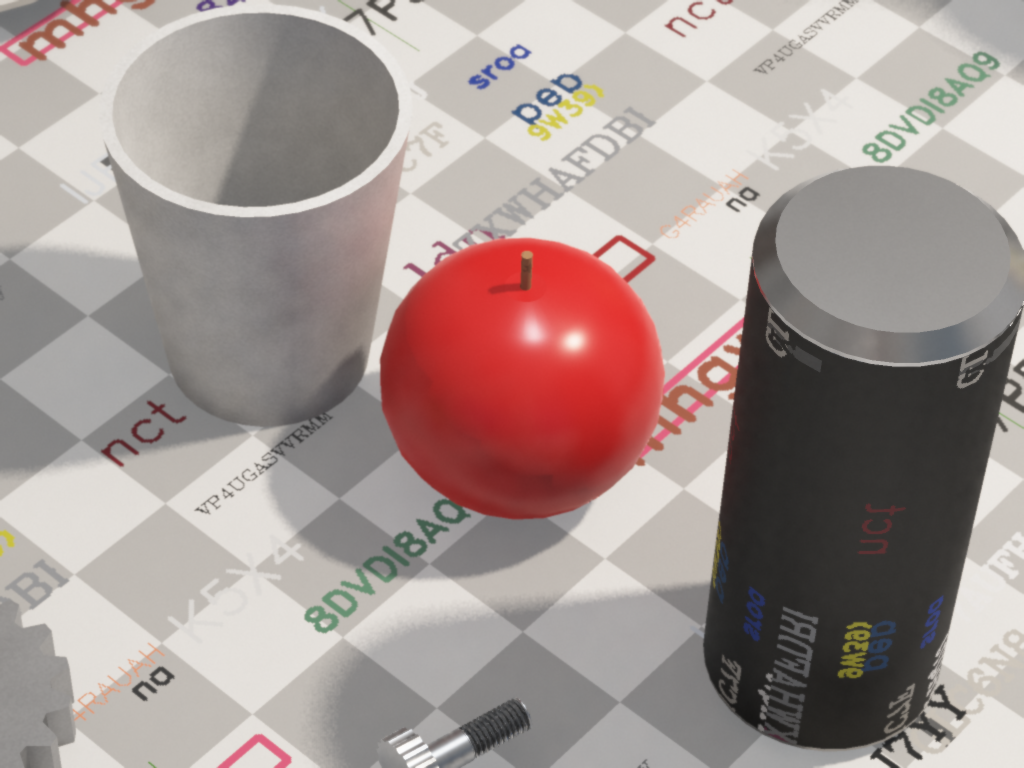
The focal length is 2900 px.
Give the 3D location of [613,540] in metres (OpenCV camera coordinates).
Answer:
(0.024, 0.037, 0.677)

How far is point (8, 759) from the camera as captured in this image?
616 millimetres

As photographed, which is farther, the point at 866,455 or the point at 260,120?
the point at 260,120

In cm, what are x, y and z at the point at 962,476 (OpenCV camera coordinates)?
(8.9, 1.8, 57.5)

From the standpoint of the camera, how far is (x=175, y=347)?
0.69m

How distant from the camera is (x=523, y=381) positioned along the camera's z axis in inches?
25.10

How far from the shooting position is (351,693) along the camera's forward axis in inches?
25.44

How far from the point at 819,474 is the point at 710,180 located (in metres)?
0.20

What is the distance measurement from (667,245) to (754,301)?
185 mm

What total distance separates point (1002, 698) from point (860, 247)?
142 millimetres

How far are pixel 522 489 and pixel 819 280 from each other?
0.12m

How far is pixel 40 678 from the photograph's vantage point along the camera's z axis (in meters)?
0.63

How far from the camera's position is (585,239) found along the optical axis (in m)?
0.74

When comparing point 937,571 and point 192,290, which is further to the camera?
point 192,290

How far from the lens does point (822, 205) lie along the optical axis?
0.56 m

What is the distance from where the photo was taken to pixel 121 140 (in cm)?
65.9
